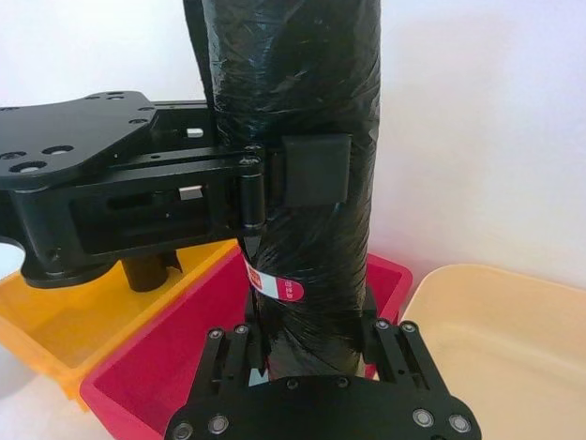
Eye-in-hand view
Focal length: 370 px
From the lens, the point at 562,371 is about 328 mm away.
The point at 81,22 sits 446 mm from the camera.
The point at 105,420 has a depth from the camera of 248 mm.
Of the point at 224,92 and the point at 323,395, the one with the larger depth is the point at 323,395.
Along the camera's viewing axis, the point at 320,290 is 134 mm out.
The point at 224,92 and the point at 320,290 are 77 mm apart.
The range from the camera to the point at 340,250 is 127 mm.
